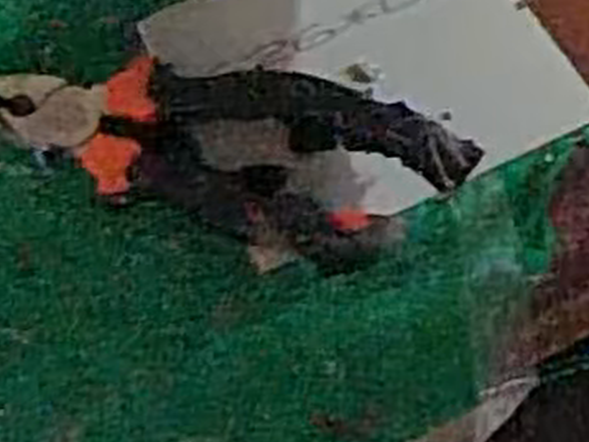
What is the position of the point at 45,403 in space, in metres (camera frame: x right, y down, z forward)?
(-0.083, 0.061, 0.391)

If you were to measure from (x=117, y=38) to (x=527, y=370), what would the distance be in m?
0.185

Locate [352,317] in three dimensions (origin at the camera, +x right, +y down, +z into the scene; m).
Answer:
(0.020, 0.033, 0.404)

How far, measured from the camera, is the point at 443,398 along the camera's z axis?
0.405 metres

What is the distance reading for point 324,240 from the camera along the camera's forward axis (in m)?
0.398

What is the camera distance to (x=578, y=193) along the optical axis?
16.04 inches

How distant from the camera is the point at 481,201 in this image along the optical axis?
0.405 metres

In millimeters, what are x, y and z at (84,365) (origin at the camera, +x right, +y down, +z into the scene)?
(-71, 49, 393)

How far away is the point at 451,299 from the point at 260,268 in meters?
0.067

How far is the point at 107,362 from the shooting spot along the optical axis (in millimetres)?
394

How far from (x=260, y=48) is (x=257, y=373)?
0.114 metres

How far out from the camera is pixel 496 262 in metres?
0.406

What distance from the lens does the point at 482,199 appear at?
1.328ft

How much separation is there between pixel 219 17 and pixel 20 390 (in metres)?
0.147

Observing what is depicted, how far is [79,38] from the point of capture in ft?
1.356

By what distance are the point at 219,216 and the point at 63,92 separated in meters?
0.070

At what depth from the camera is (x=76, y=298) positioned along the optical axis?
1.302ft

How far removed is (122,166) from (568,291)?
159mm
